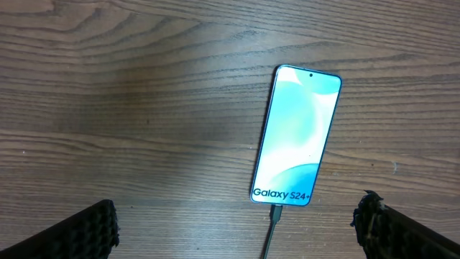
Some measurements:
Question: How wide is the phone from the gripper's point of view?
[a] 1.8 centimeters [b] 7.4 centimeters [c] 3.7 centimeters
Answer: [b] 7.4 centimeters

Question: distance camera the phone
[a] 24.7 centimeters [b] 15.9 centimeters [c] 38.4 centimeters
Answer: [a] 24.7 centimeters

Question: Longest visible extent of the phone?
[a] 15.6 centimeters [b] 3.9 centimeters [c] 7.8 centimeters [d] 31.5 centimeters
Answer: [a] 15.6 centimeters

